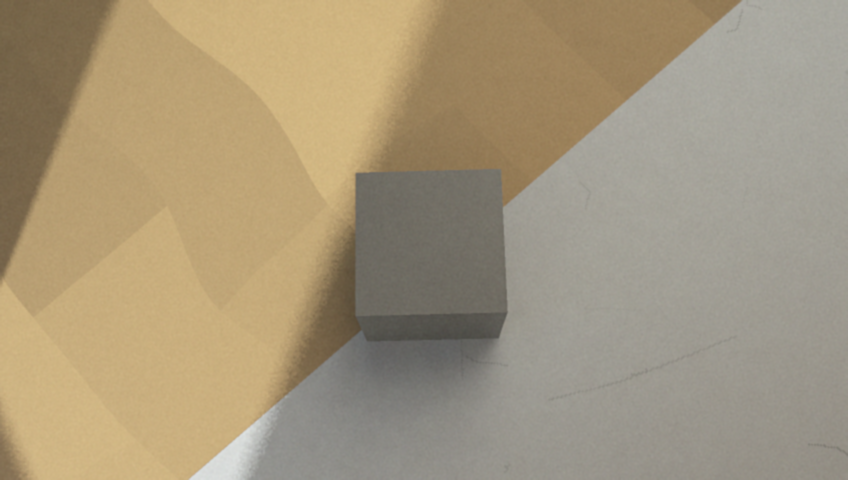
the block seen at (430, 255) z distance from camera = 25.6 centimeters
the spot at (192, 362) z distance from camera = 29.0 centimeters
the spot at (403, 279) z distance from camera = 25.5 centimeters
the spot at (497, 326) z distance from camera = 27.1 centimeters
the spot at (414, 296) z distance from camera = 25.3 centimeters
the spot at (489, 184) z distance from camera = 26.1 centimeters
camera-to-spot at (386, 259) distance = 25.6 centimeters
